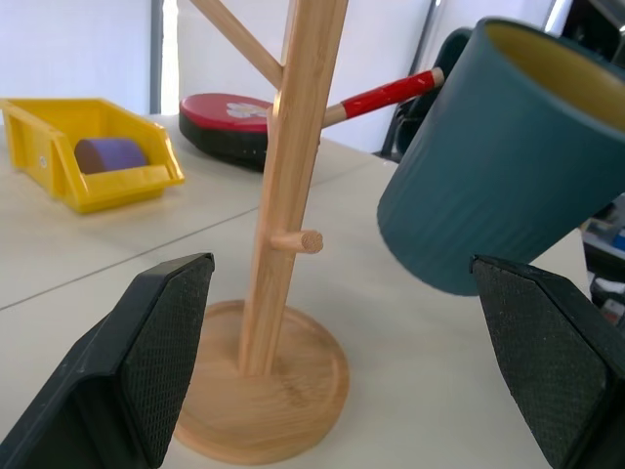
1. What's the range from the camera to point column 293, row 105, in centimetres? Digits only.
16.5
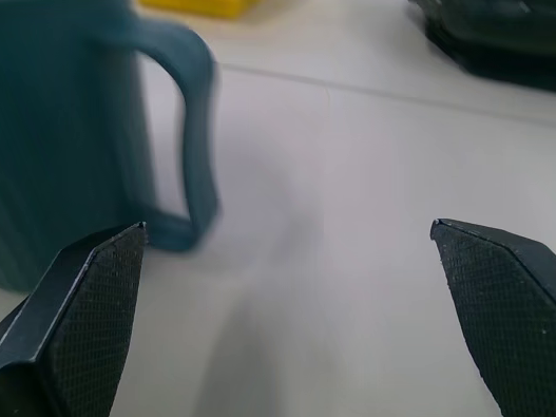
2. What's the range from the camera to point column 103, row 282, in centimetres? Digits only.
7.2
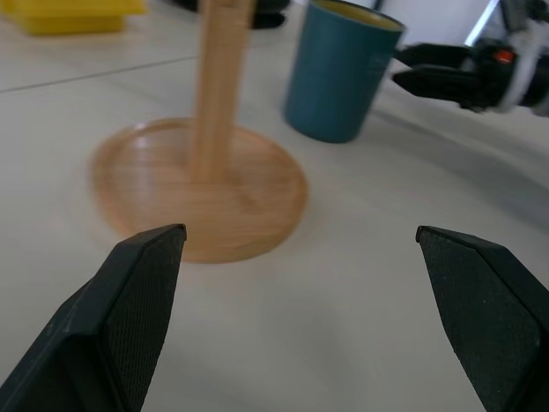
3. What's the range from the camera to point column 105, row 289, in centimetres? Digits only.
6.3
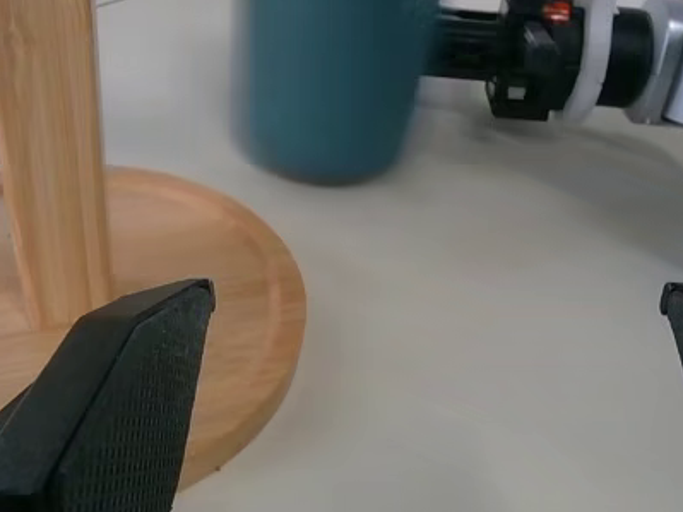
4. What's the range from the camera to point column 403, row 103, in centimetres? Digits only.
27.3
